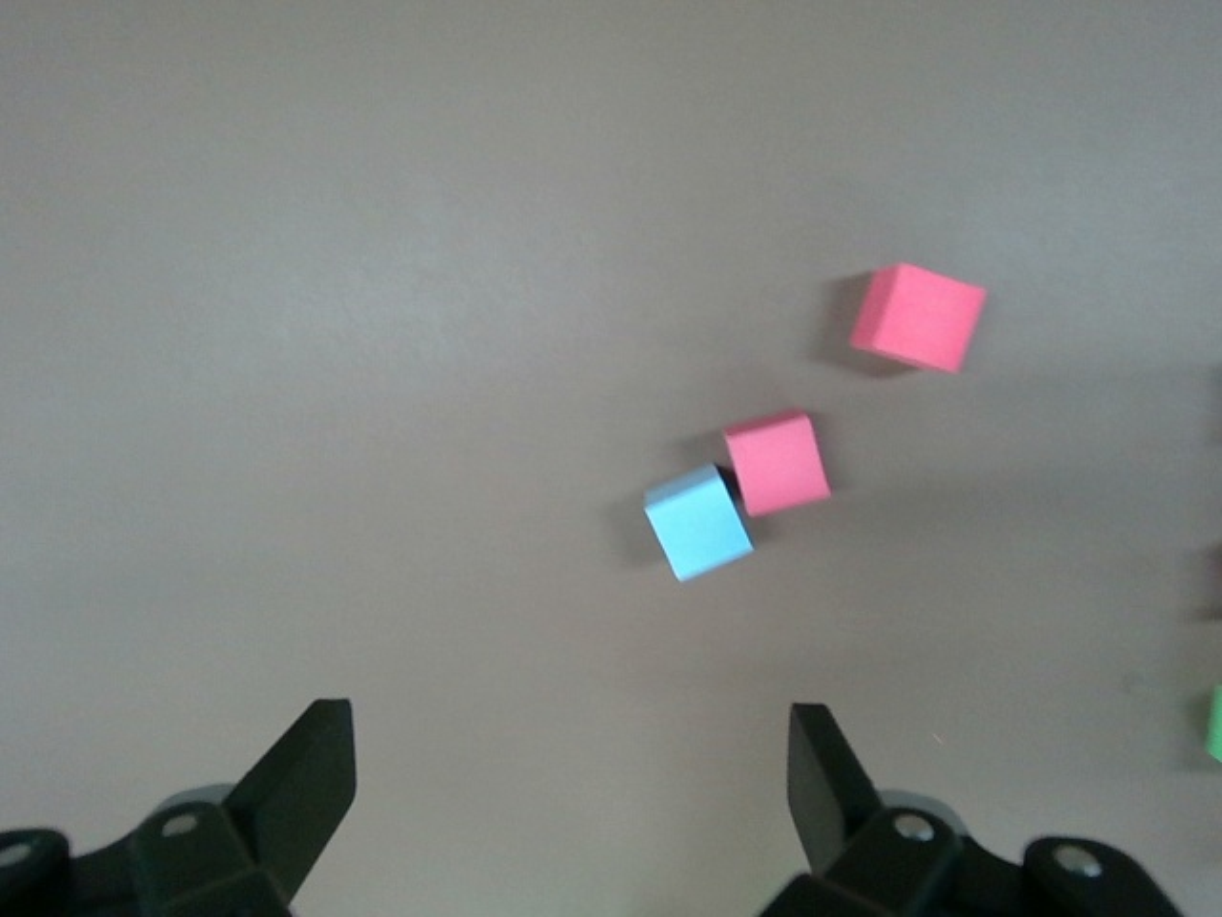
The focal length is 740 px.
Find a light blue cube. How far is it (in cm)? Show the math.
Position in the image: (694, 514)
Edge pixels: (660, 539), (733, 506)
Size in pixels = √((733 - 660)² + (539 - 506)²) = 80 px
True size ≈ 5.8 cm
Depth = focal length · true size / size in pixels = 740 · 5.8 / 80 = 53.6 cm
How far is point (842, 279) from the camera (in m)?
0.56
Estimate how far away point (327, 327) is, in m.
0.59
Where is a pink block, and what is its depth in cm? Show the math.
Position in the image: (774, 449)
Edge pixels: (737, 473), (818, 451)
Size in pixels = √((818 - 737)² + (473 - 451)²) = 84 px
True size ≈ 6.0 cm
Depth = focal length · true size / size in pixels = 740 · 6.0 / 84 = 52.9 cm
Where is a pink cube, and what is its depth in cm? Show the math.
Position in the image: (919, 316)
Edge pixels: (865, 300), (970, 334)
Size in pixels = √((970 - 865)² + (334 - 300)²) = 110 px
True size ≈ 7.7 cm
Depth = focal length · true size / size in pixels = 740 · 7.7 / 110 = 51.8 cm
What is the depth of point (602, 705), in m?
0.63
